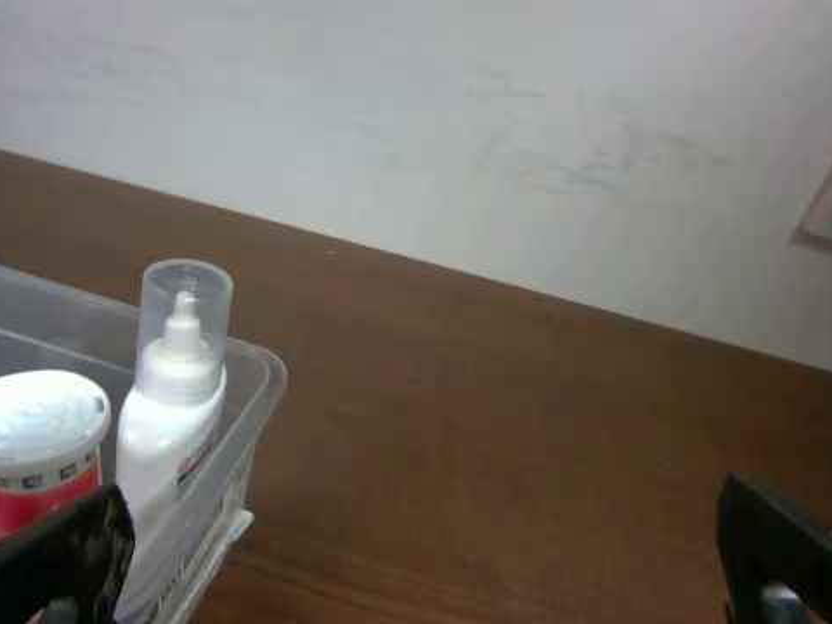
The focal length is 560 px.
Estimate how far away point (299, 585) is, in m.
0.265
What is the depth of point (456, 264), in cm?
62.6
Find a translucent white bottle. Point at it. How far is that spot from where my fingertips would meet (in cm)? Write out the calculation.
Where the fingertips would meet: at (401, 516), depth: about 9.5 cm
Translucent white bottle: at (174, 399), depth: about 18.8 cm
Forward = object depth - fingertip depth = 18.8 - 9.5 = 9.3 cm
Right of the fingertips: about -7.6 cm
Down from the fingertips: about -0.5 cm
Straight-line distance = sqrt(forward^2 + right^2 + down^2) = sqrt(9.3^2 + (-7.6)^2 + (-0.5)^2) = 12.0 cm
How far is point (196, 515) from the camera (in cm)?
17.5
